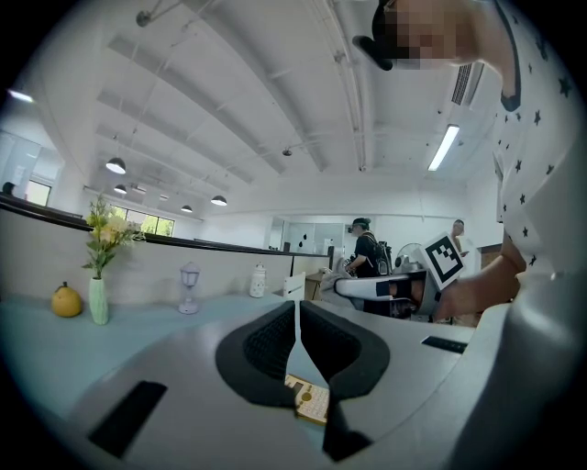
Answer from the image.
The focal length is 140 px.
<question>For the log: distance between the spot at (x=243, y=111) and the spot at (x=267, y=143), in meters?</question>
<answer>1.069</answer>
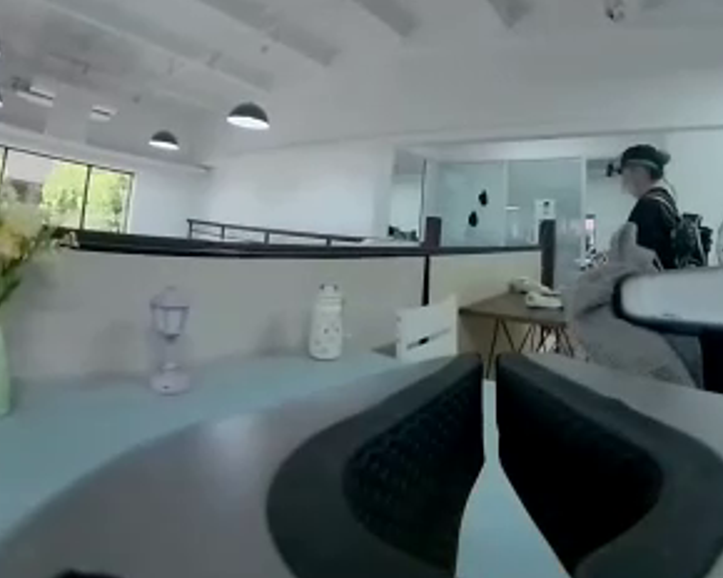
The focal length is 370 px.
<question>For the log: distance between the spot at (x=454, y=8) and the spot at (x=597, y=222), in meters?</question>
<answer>3.367</answer>
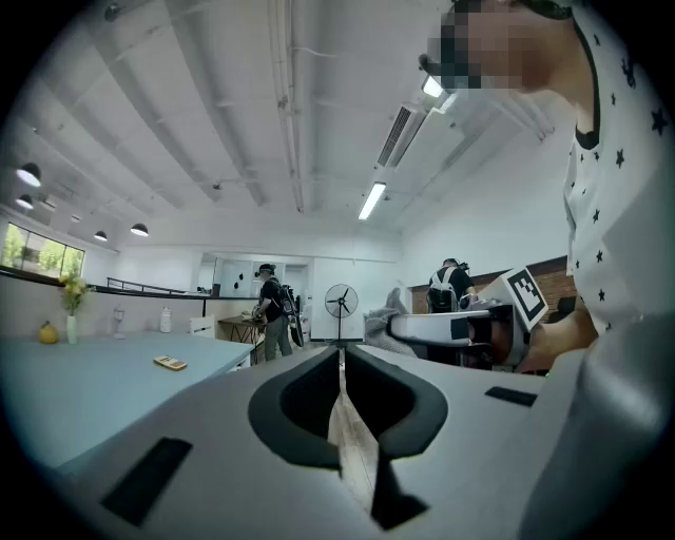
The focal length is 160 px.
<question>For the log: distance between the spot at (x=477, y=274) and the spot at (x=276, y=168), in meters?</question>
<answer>4.074</answer>
